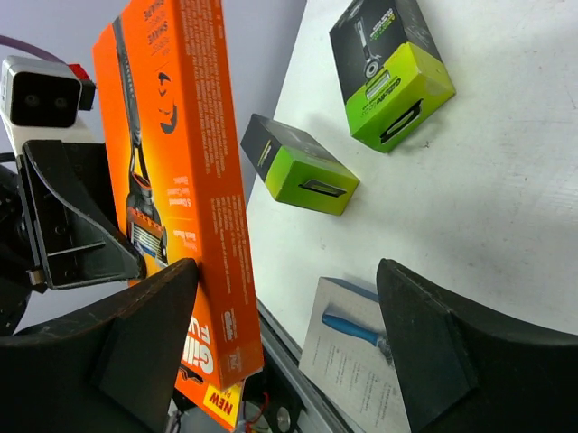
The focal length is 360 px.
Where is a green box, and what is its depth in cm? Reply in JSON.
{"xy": [394, 78], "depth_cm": 34.6}
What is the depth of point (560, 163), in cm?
25.4
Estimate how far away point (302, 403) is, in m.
0.446
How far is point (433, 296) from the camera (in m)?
0.097
